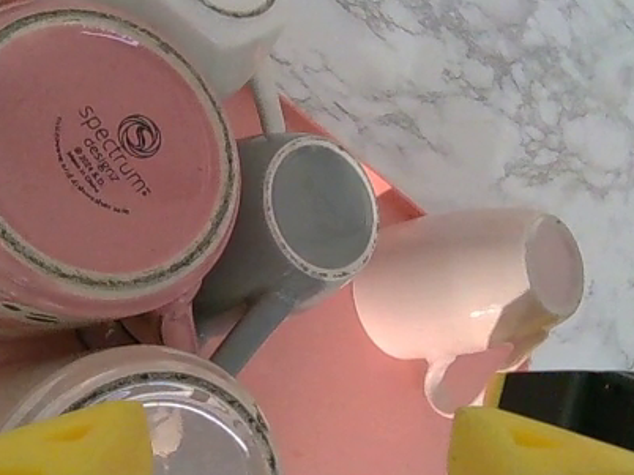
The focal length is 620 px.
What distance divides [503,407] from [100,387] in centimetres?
18.4

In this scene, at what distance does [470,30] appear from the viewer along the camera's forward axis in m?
0.49

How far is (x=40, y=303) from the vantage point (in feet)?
0.48

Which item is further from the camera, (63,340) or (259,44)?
(63,340)

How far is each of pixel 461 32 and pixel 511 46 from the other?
6.7 cm

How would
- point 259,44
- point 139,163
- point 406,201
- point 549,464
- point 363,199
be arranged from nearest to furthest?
point 549,464
point 139,163
point 259,44
point 363,199
point 406,201

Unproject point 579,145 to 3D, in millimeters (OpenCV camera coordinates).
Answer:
(235, -82, 560)

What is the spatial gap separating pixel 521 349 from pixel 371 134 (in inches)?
6.32

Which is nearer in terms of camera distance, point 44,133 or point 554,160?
point 44,133

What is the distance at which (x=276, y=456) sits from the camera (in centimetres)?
17.2

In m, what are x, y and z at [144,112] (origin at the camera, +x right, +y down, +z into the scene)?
(-0.047, -0.034, 0.167)

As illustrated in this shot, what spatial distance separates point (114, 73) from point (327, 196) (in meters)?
0.09

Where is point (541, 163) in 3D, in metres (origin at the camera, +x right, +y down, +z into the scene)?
(0.185, -0.061, 0.514)

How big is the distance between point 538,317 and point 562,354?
8.53 inches

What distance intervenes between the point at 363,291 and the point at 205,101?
0.19 metres

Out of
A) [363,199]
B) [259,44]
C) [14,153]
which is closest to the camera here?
[14,153]

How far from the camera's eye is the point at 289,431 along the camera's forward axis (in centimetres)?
31.0

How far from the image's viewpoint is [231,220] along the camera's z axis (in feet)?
0.59

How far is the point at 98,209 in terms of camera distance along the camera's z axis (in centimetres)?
15.4

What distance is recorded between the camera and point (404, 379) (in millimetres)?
367

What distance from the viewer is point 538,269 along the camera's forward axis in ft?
0.94

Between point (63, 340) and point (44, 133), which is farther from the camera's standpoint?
point (63, 340)

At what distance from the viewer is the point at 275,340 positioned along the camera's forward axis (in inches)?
12.42
